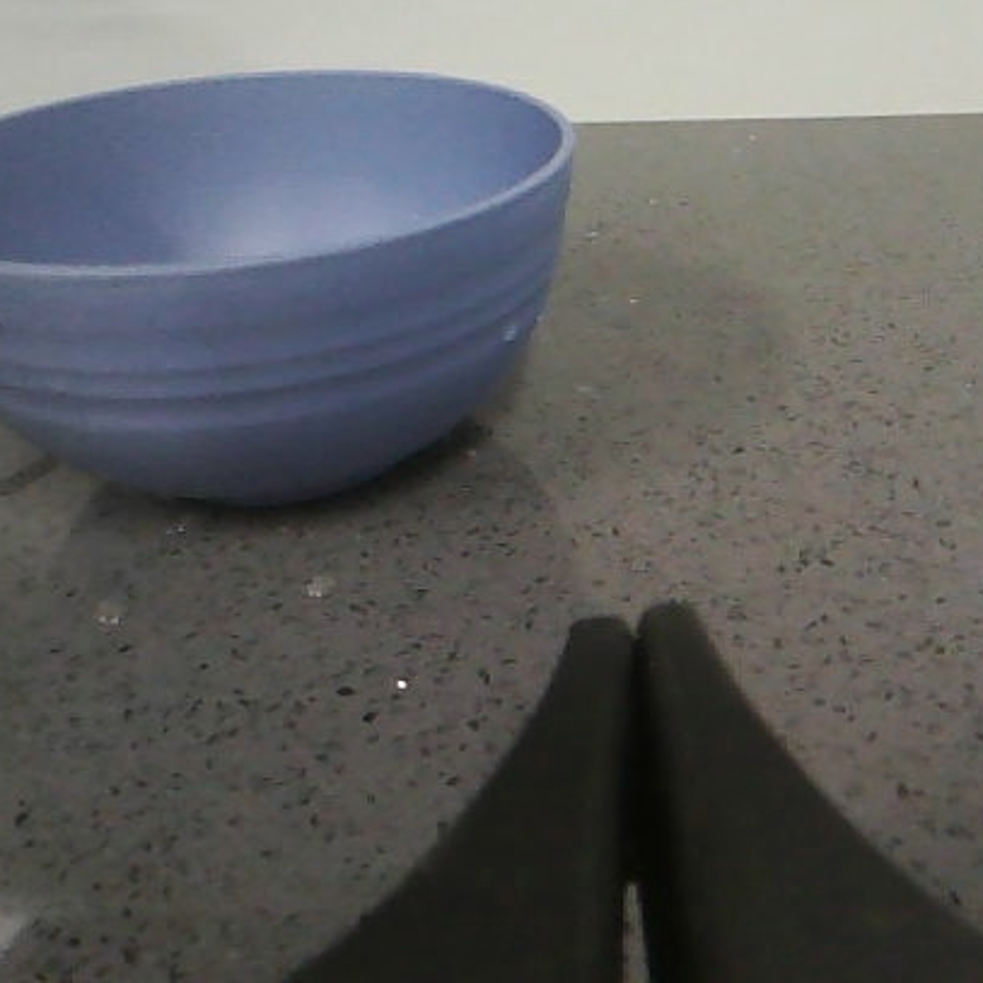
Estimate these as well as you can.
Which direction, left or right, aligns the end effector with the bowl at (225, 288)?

Left

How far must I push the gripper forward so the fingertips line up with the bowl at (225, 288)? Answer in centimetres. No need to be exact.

10 cm

